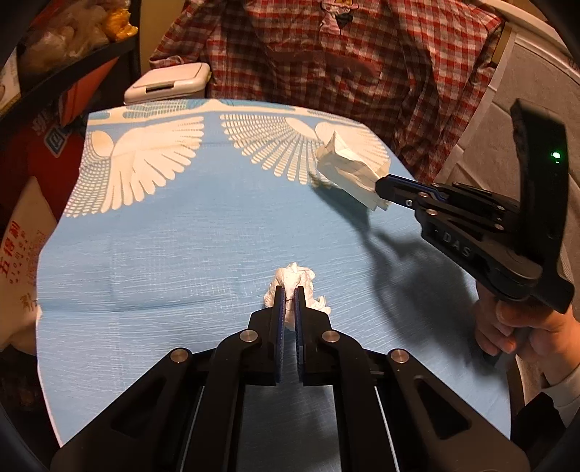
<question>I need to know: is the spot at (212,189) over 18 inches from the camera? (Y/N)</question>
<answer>N.</answer>
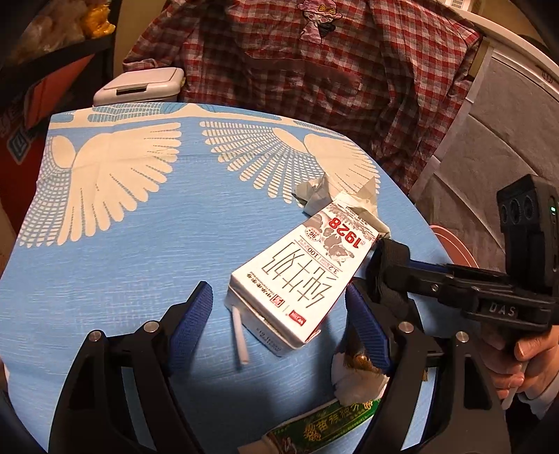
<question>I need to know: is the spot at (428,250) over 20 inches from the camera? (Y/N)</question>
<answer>N.</answer>
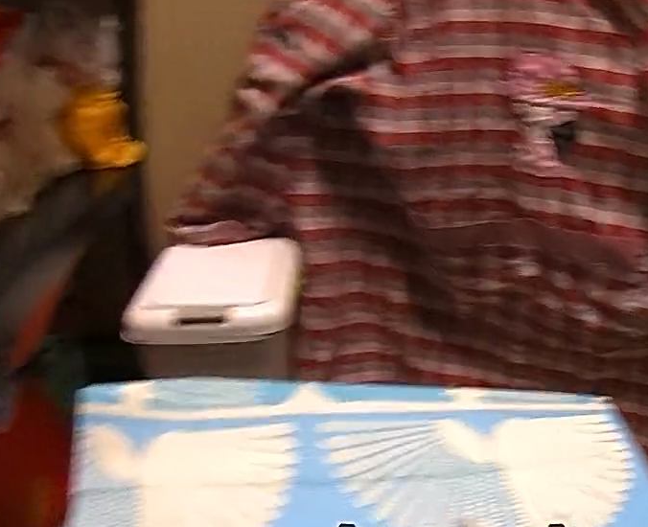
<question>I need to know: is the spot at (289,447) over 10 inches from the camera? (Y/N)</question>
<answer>Y.</answer>
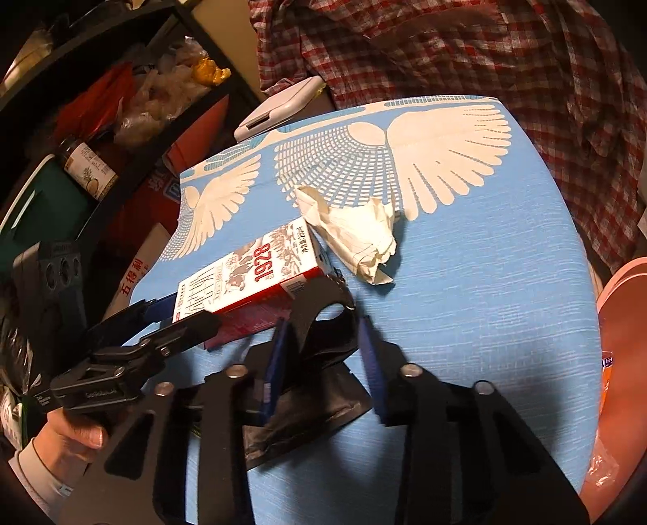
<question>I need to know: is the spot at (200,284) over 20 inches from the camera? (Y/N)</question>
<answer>N.</answer>
